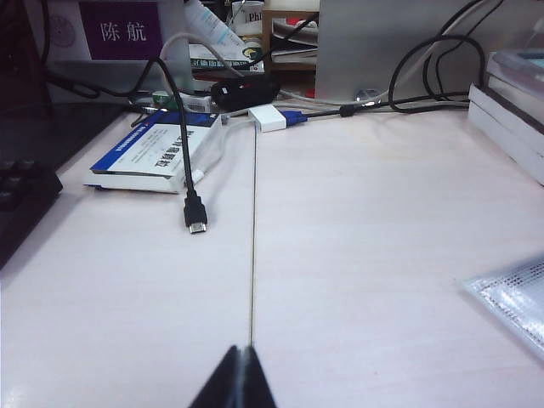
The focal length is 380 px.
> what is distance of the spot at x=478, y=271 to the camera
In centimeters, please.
31.7 centimeters
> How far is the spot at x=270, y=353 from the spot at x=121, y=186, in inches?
9.9 inches
